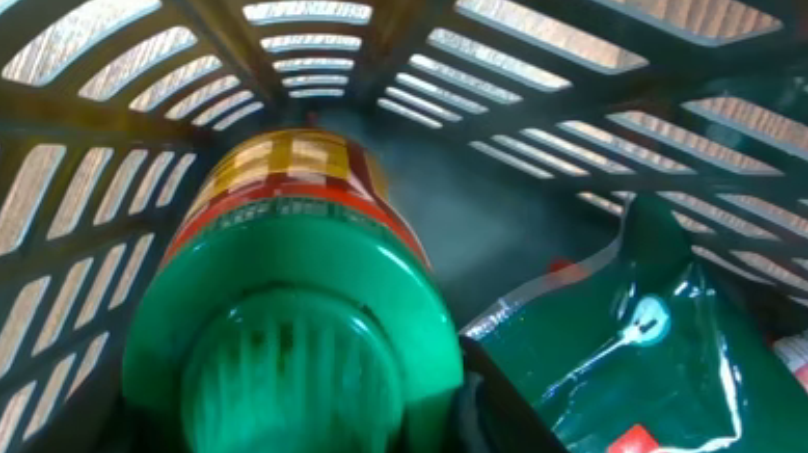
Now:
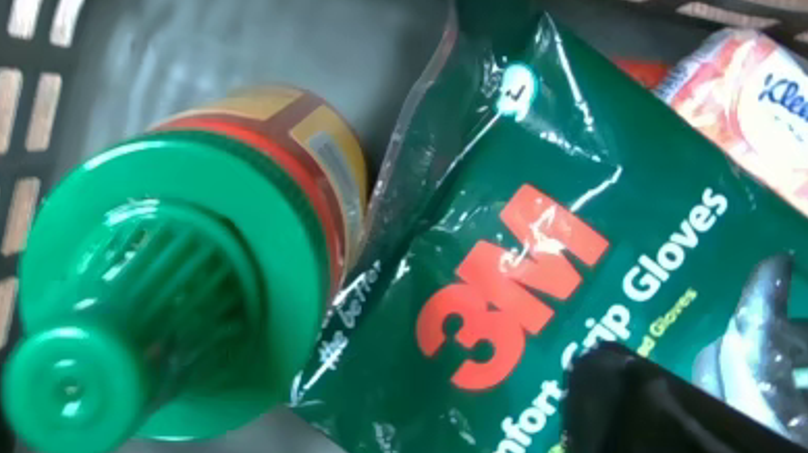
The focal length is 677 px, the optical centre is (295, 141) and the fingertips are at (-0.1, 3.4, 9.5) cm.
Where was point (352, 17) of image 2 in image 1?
[457, 217]
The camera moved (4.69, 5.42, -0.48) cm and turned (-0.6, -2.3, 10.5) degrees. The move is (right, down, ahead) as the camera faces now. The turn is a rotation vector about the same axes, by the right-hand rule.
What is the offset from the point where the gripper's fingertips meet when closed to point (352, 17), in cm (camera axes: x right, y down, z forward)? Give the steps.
Same point in image 1: (457, 217)
Lens distortion: small
With the camera's turn undone = (457, 217) rotated by (0.6, 2.3, -10.5) degrees = (496, 177)
Parallax in y = 177 - 17 = 160 px
Pixels from centre = 177 - 141 = 36 px
Depth = (focal length * move down - pixels from centre * move ahead) / parallax = (677 * 5.42 - 36 * (-0.48)) / 160 = (3669.34 - (-17.28)) / 160 = 3686.62 / 160 = 23.0 cm
Right of the camera = (x - centre x) * depth / focal length = (352 - 295) * 23.0 / 677 = 1.9 cm
Down from the camera = (y - centre y) * depth / focal length = (17 - 141) * 23.0 / 677 = -4.2 cm
Offset = (right, down, depth) - fingertips = (1.9, -4.2, 23.0) - (-0.1, 3.4, 9.5) = (2.0, -7.6, 13.5) cm
Between the fingers? no
